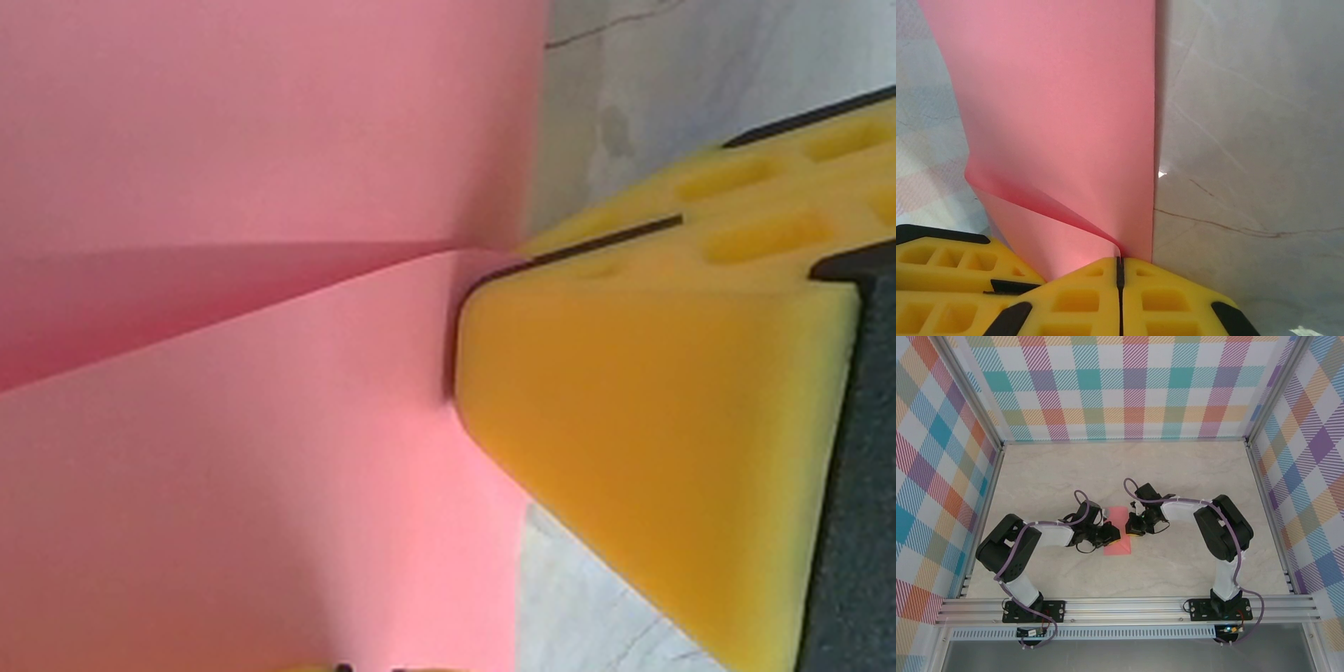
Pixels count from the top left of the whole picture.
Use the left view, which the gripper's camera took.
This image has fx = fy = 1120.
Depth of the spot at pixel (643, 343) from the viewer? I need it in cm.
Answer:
9.0cm
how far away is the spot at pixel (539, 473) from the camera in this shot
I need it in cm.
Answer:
10.3cm
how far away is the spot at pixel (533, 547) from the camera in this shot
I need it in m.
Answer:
0.138m
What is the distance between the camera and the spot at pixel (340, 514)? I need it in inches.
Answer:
4.1in
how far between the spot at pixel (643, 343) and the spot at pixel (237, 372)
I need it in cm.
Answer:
3.3cm
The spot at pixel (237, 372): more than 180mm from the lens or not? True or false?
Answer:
false
